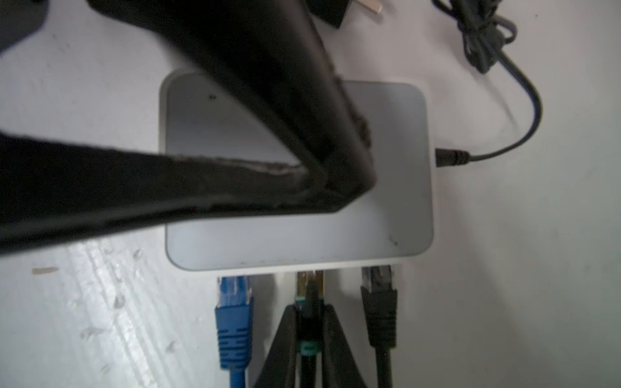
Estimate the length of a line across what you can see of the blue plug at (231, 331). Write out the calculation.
True size ≈ 1.3 cm
Endpoints: (217, 331), (251, 332)
Size in the image = √((251 - 217)² + (332 - 331)²) = 34 px
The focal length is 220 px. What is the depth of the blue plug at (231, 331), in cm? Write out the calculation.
Distance = focal length × true size / size in the image = 220 × 1.3 / 34 = 8.4 cm
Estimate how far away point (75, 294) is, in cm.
8.5
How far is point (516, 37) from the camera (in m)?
0.143
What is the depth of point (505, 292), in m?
0.119
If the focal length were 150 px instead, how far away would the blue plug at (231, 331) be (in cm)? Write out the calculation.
Distance = focal length × true size / size in the image = 150 × 1.3 / 34 = 5.7 cm
